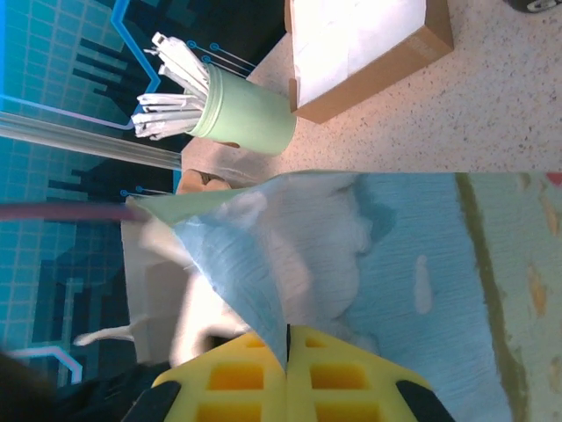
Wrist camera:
**The point at x=543, y=157 is how far from the camera?**
29cm

**How much deeper does the point at x=420, y=238 sit in the image than the point at x=252, y=370?**
7cm

**Let me know how far beyond the point at x=121, y=394 the point at x=195, y=76 sits along the viewing direction.**
33cm

**What's farther from the viewpoint: the point at x=31, y=35 or the point at x=233, y=272?**
The point at x=31, y=35

**Please determine how far apart the point at x=543, y=157 and the point at x=233, y=272 are.**
32cm

